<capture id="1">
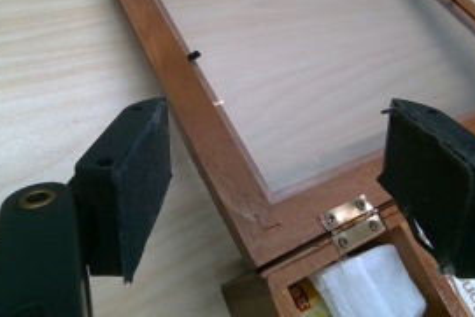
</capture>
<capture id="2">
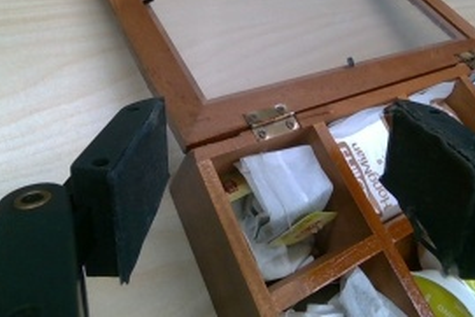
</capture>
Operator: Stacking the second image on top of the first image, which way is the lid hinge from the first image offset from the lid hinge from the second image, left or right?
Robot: Right
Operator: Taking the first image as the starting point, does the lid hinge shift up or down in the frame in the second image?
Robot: Up
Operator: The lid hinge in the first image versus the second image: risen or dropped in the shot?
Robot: Dropped
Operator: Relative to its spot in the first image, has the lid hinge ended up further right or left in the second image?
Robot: Left
